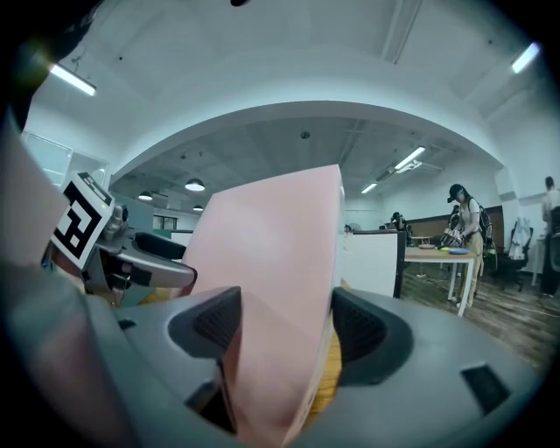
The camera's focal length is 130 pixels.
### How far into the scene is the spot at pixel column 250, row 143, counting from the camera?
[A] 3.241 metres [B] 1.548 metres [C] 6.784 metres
A

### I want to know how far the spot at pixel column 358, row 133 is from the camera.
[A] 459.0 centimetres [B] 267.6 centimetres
B

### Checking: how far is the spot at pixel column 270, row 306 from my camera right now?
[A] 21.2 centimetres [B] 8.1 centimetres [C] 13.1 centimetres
B

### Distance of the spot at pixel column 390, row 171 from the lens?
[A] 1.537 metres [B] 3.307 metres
B

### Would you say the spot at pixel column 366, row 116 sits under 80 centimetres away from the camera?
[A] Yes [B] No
B

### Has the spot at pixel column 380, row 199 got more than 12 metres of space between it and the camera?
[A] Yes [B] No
B

